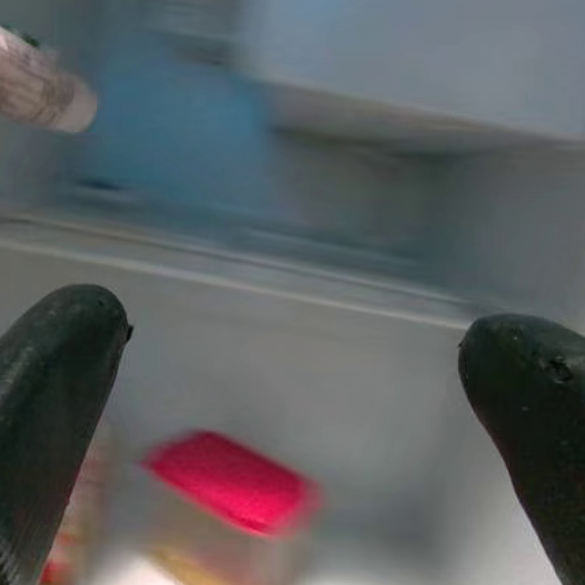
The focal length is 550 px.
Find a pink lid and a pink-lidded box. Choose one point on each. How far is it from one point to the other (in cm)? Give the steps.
Pink lid: pixel (232, 482), depth ≈ 31.9 cm
Pink-lidded box: pixel (236, 510), depth ≈ 29.6 cm
Gap across the image ≈ 0.8 cm
Depth gap = 31.9 - 29.6 = 2.3 cm
Total distance = √(gap across the image² + depth gap²) = √(0.8² + 2.3²) = 2.4 cm
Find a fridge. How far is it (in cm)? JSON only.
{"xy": [442, 120], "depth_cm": 28.7}
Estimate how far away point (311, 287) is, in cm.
33.6
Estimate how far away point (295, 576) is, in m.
0.341
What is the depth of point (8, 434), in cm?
6.2
